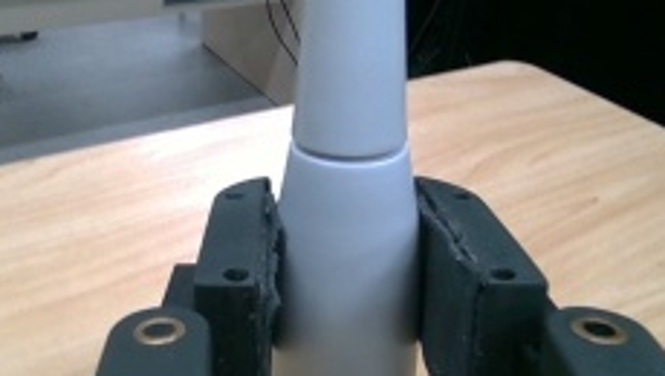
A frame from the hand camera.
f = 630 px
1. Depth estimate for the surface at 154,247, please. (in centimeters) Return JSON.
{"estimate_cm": 30.9}
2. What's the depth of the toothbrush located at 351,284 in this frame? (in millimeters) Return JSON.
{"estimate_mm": 91}
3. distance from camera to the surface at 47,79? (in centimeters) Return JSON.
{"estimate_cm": 161.9}
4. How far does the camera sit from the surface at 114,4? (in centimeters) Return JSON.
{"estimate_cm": 125.5}
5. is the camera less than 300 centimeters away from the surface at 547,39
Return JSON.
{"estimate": true}
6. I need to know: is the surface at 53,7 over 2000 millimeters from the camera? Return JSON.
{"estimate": false}
